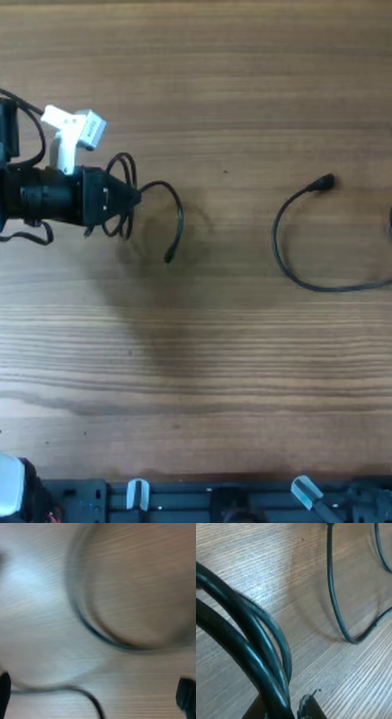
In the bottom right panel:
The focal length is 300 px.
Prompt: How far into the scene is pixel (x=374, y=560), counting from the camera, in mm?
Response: 423 millimetres

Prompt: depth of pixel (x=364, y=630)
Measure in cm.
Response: 38.3 centimetres

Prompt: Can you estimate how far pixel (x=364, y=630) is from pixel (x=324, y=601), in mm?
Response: 84 millimetres

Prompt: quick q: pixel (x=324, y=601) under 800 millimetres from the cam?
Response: yep

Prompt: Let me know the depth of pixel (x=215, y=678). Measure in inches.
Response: 8.8 inches

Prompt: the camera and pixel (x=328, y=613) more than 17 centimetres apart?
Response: yep

